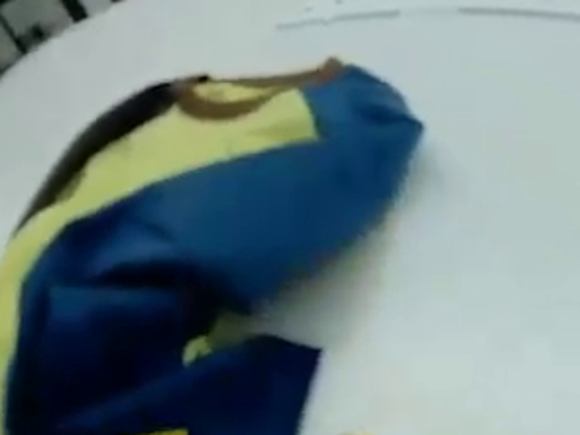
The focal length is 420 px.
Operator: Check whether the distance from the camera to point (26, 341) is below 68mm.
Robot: No.
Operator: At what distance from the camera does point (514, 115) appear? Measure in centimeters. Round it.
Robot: 19cm.
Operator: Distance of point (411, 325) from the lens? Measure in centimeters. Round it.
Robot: 14cm.
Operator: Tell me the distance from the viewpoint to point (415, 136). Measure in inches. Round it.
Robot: 7in.
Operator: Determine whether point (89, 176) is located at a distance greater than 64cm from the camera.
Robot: No.
